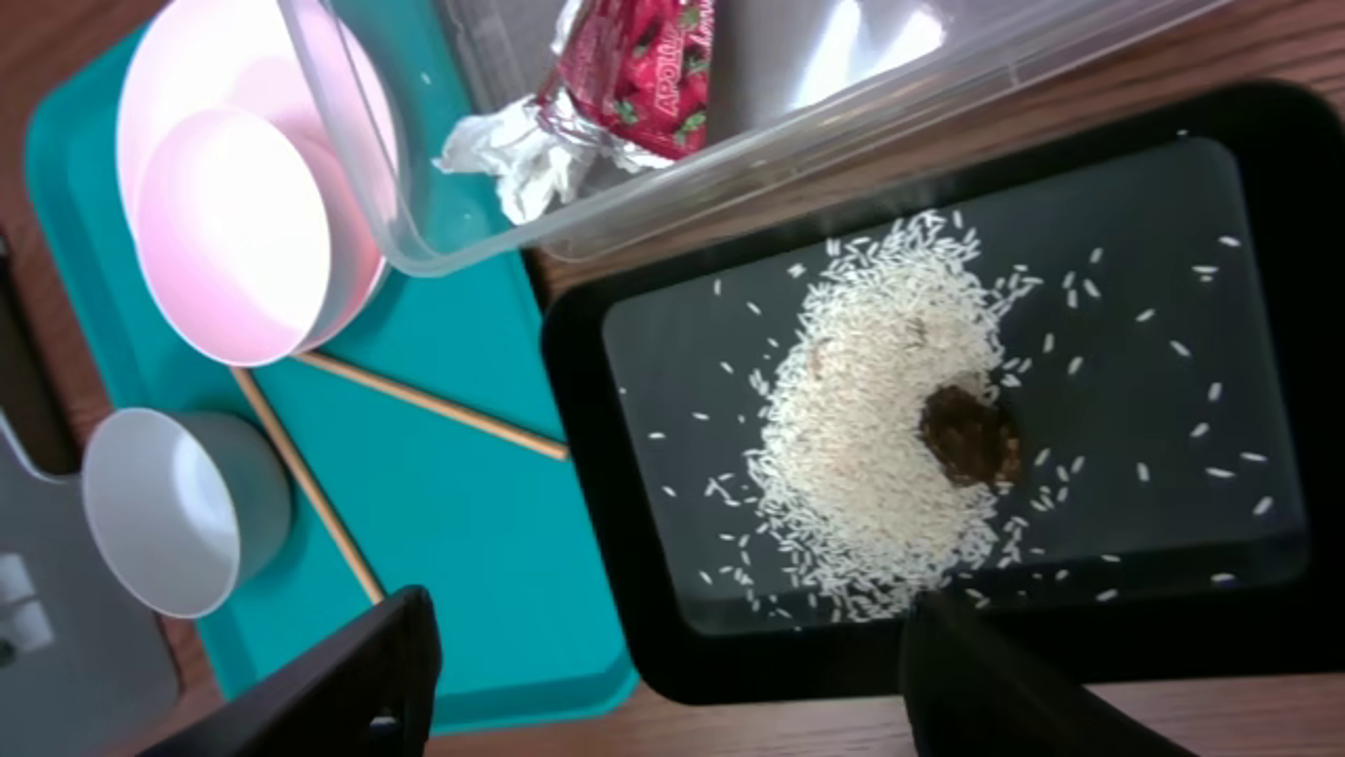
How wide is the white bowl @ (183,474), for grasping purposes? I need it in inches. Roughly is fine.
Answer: 4 inches
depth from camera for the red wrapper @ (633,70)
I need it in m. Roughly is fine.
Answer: 0.24 meters
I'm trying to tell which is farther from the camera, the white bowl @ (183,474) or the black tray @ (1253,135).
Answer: the white bowl
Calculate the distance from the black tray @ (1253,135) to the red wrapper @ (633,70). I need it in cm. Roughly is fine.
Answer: 21 centimeters
